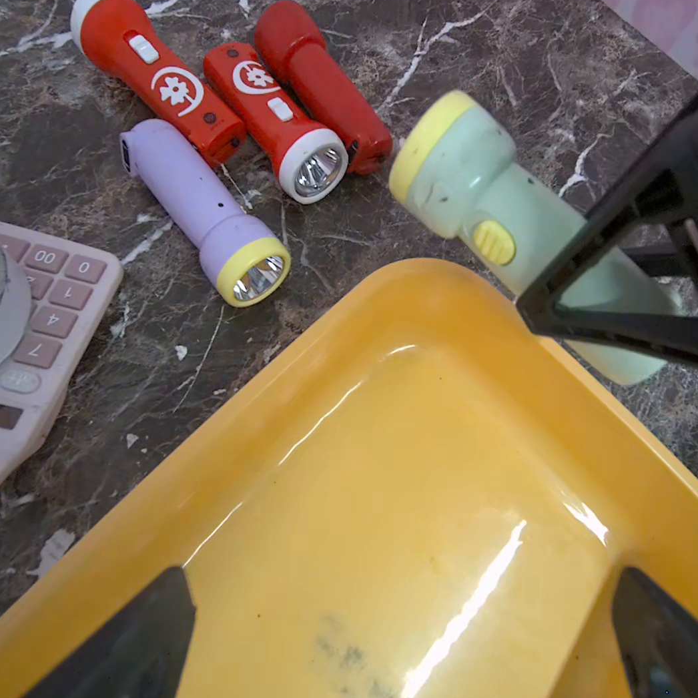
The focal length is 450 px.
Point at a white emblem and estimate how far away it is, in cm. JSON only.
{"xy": [181, 88], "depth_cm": 28.7}
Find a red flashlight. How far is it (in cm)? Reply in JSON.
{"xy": [115, 35], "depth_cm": 28.4}
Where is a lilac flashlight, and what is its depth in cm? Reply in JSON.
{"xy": [243, 255], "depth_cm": 24.5}
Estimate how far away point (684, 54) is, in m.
0.49
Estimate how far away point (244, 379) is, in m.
0.27
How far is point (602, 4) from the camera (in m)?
0.46
